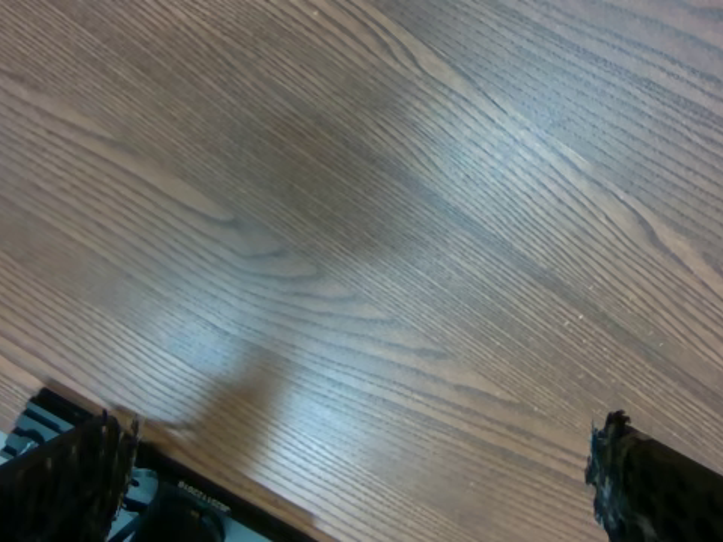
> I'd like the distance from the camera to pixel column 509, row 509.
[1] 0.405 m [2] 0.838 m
1
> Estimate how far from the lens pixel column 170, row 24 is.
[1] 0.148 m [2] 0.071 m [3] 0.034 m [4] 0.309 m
4
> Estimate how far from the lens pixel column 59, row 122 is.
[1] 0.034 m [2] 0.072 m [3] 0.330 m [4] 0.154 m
3
